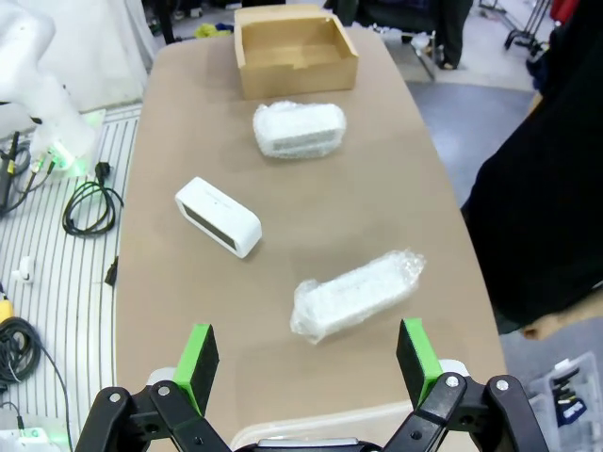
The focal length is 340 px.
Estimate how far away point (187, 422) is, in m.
0.09
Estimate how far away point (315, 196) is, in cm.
57.9
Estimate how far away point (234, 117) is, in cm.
65.9
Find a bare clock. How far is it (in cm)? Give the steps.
Position in the image: (218, 215)
Edge pixels: (182, 188), (256, 243)
Span in pixels = √((256 − 182)² + (243 − 188)²) = 92 px
Actual span ≈ 14.1 cm
Distance from the camera = focal length × actual span ÷ span in pixels = 340 × 14.1 ÷ 92 = 52.1 cm
